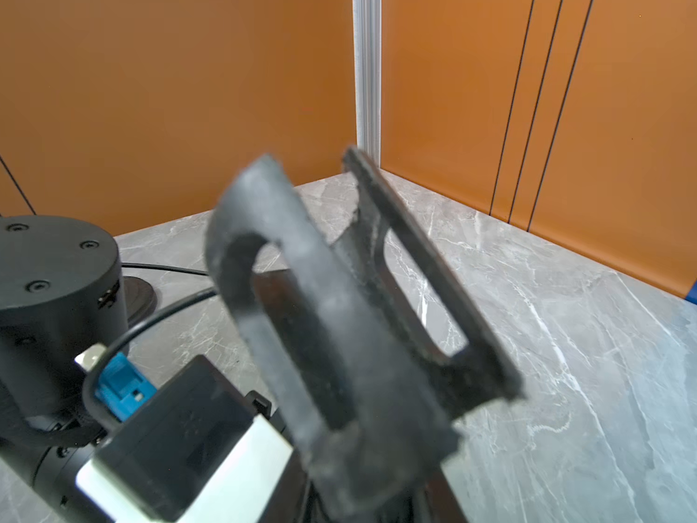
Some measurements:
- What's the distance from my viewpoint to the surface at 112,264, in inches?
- Maybe 5.4 inches.
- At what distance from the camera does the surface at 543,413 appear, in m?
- Around 0.245 metres.
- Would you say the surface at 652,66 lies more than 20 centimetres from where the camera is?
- yes
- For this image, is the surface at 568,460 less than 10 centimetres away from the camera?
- no
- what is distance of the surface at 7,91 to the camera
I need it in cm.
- The camera is 43.0 centimetres from the surface at 7,91.
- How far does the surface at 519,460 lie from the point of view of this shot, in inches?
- It's 8.6 inches away.
